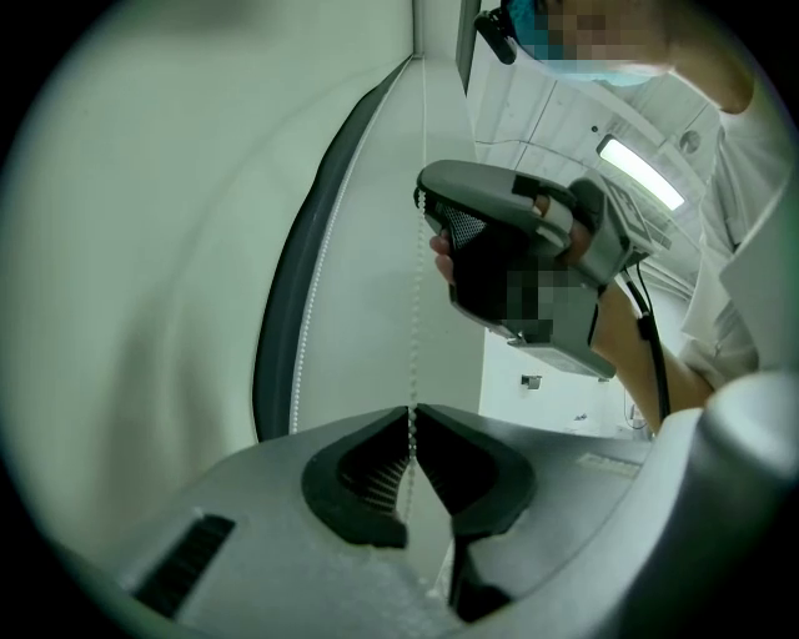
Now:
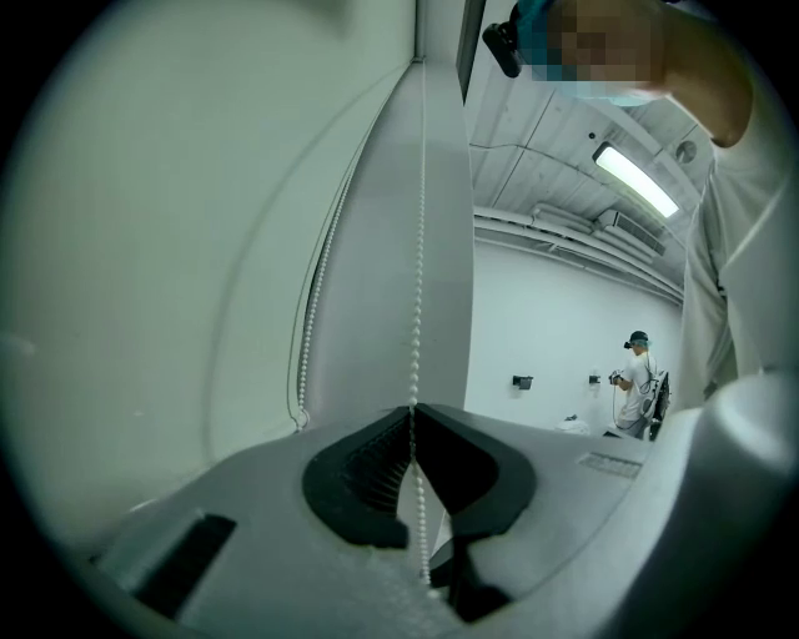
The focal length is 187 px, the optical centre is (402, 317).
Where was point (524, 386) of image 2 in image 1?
[533, 385]
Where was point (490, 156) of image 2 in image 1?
[493, 152]
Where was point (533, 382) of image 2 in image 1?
[542, 381]
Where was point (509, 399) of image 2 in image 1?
[518, 399]
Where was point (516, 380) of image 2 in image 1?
[524, 379]
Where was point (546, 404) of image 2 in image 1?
[555, 404]
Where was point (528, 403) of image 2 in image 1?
[537, 403]
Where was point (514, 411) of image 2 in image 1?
[522, 411]
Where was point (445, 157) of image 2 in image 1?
[446, 148]
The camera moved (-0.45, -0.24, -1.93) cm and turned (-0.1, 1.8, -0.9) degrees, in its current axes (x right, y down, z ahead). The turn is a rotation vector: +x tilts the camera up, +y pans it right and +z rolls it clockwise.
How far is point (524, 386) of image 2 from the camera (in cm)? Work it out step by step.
Same point in image 1: (533, 385)
Lens distortion: too large to triangulate
Estimated depth ≈ 149.4 cm
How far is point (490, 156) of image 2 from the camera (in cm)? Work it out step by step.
Same point in image 1: (493, 152)
Lens distortion: too large to triangulate
Estimated depth ≈ 114.3 cm
